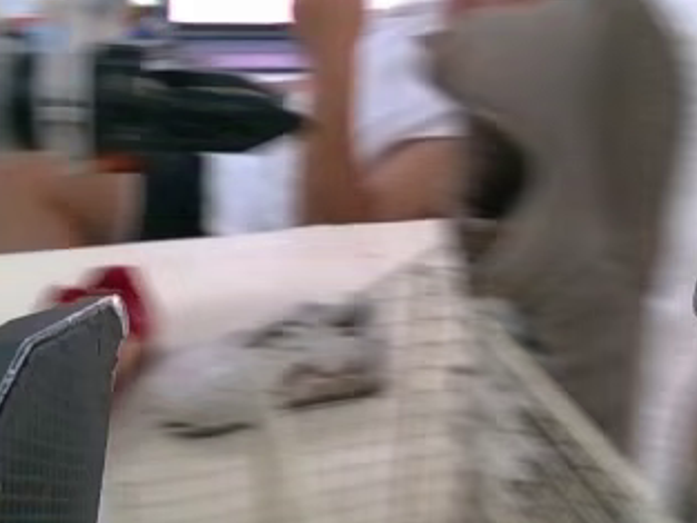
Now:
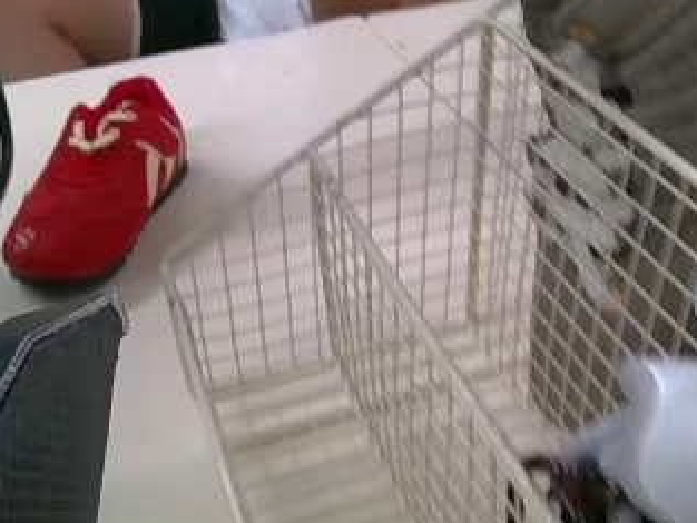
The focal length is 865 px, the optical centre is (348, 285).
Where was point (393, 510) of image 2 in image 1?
out of view
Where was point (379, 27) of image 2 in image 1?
[351, 237]
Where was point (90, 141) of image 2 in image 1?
hidden
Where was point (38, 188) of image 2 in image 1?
hidden
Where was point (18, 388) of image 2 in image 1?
on the gripper
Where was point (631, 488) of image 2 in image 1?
out of view
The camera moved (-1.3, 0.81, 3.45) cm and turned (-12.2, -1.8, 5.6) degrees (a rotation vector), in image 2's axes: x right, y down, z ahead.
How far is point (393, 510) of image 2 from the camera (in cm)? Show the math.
In image 1: out of view, so can't triangulate
Depth by eye ≈ 37.5 cm
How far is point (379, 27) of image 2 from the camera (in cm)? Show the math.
In image 1: (351, 237)
Lens distortion: small
With the camera's turn undone = (351, 237) rotated by (12.2, 1.8, -5.6) degrees = (365, 46)
Disparity in y = 46 - 27 = 19 px
Pixels from centre = 46 - 285 = -239 px
Depth = (focal length · move down - pixels from centre · move ahead) / disparity = (865 · 0.81 - (-239) · 3.45) / 19 = (700.65 - (-824.55)) / 19 = 1525.2 / 19 = 80.3 cm
